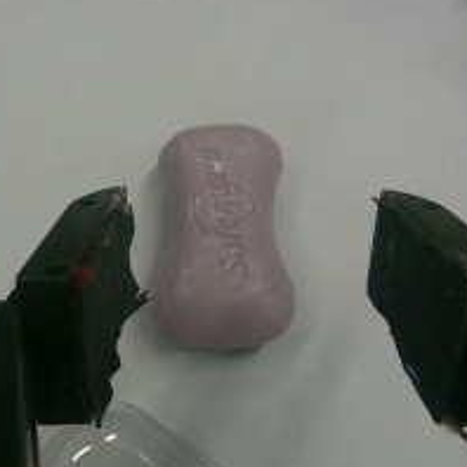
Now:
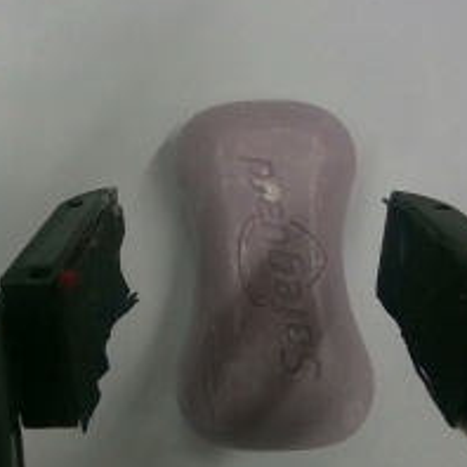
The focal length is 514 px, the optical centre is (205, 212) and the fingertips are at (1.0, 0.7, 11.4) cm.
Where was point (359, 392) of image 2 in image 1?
[279, 292]
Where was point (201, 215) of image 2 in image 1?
[174, 187]
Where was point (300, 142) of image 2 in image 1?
[238, 139]
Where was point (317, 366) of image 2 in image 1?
[244, 268]
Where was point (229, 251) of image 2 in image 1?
[189, 202]
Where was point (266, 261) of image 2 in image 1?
[212, 206]
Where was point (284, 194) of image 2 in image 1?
[226, 167]
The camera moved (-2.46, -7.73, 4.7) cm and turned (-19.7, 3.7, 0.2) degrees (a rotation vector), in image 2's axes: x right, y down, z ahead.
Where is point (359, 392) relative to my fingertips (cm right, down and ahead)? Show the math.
Match in image 1: (279, 292)
Lens distortion: small
Corrected for the turn = (279, 292) rotated by (19.7, -3.7, -0.2) degrees = (245, 113)
Shift in y = 113 - 392 = -279 px
Pixels from centre = 113 - 212 = -99 px
Depth = (focal length * move down - pixels from centre * move ahead) / shift = (514 * (-7.73) - (-99) * 4.7) / (-279) = (-3973.22 - (-465.3)) / (-279) = -3507.92 / (-279) = 12.6 cm
Right of the camera = (x - centre x) * depth / focal length = (359 - 205) * 12.6 / 514 = 3.8 cm
Down from the camera = (y - centre y) * depth / focal length = (392 - 212) * 12.6 / 514 = 4.4 cm
From the fingertips = (right, down, depth) - fingertips = (3.8, 4.4, 12.6) - (1.0, 0.7, 11.4) = (2.8, 3.7, 1.2) cm
Would the fingertips close on that exact spot? no
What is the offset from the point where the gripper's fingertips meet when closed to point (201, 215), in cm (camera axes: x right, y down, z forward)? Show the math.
Match in image 1: (174, 187)
Lens distortion: small
Corrected for the turn = (174, 187) rotated by (19.7, -3.7, -0.2) degrees = (136, -1)
Shift in y = -1 - 215 = -216 px
Pixels from centre = -1 - 212 = -213 px
Depth = (focal length * move down - pixels from centre * move ahead) / shift = (514 * (-7.73) - (-213) * 4.7) / (-216) = (-3973.22 - (-1001.1)) / (-216) = -2972.12 / (-216) = 13.8 cm
Right of the camera = (x - centre x) * depth / focal length = (201 - 205) * 13.8 / 514 = -0.1 cm
Down from the camera = (y - centre y) * depth / focal length = (215 - 212) * 13.8 / 514 = 0.1 cm
From the fingertips = (right, down, depth) - fingertips = (-0.1, 0.1, 13.8) - (1.0, 0.7, 11.4) = (-1.1, -0.6, 2.4) cm
Would the fingertips close on that exact spot? no
